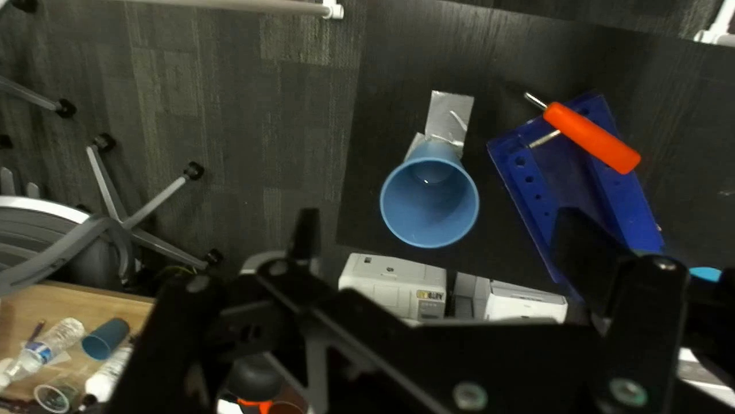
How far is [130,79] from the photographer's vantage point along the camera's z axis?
1.45 metres

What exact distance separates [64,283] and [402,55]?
115.0 cm

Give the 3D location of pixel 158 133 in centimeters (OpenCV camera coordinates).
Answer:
(-76.9, -24.7, 151.2)

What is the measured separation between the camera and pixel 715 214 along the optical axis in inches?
18.09

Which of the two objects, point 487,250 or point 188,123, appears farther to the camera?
point 188,123

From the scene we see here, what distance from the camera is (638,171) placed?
1.494 feet

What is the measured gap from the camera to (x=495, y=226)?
0.51 meters

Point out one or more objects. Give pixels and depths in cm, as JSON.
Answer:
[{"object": "light blue cup", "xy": [430, 215], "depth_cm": 43.8}, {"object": "black table", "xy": [402, 57], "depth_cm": 45.2}, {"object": "orange screwdriver", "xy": [592, 138], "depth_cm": 30.4}]

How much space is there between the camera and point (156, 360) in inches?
3.29

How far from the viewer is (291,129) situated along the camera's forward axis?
1418 millimetres

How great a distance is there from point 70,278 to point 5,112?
2.962 ft

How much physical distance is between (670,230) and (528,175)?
0.20m

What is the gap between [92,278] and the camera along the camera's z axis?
1165mm

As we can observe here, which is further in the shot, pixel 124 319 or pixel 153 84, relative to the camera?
pixel 153 84

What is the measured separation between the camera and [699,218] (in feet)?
1.52

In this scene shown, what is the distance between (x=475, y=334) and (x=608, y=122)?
412 mm

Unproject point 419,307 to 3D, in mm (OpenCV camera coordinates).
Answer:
(156, 341, 1362)

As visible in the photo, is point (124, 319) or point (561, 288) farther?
point (124, 319)
